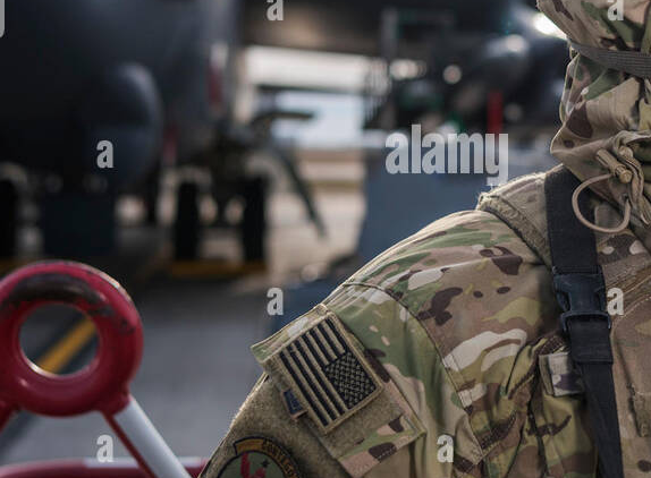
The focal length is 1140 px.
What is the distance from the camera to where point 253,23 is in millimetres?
17257

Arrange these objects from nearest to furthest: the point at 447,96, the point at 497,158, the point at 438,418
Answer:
the point at 438,418, the point at 497,158, the point at 447,96

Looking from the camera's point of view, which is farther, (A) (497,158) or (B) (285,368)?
(A) (497,158)

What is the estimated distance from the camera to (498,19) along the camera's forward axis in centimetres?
1498

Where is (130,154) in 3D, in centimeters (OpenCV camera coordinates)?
(-171, -75, 1030)

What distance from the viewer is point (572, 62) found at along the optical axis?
204 cm

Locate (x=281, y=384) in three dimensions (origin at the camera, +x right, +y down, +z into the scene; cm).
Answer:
(-6, 22, 172)

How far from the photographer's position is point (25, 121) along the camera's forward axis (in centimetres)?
1006

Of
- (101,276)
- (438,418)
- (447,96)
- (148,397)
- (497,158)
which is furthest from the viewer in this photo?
(447,96)

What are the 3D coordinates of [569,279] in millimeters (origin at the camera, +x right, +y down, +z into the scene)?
(372, 62, 1706)

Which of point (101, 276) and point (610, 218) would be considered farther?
point (101, 276)

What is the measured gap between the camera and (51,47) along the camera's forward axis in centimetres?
955

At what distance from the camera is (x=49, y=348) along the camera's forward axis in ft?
32.9

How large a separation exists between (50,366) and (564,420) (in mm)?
7942

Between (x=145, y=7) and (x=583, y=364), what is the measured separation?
9.00m

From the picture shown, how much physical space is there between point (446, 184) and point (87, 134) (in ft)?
14.9

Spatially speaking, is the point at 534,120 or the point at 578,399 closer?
the point at 578,399

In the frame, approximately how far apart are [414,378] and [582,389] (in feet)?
0.82

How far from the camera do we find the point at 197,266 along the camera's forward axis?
15.9 metres

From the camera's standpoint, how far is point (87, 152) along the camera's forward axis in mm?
10256

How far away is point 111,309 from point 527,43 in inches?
401

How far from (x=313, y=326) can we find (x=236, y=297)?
11.4 m

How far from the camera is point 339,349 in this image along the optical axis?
1.71 m
